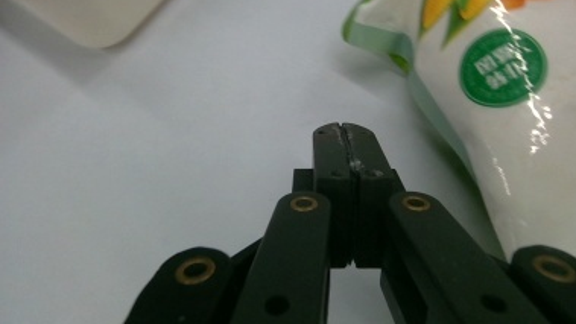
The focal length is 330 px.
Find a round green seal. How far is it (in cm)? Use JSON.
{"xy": [503, 66], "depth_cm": 11.4}
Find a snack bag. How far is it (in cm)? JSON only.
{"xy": [511, 34], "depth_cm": 11.3}
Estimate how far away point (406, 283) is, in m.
0.070
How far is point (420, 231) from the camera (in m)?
0.065
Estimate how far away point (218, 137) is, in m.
0.161
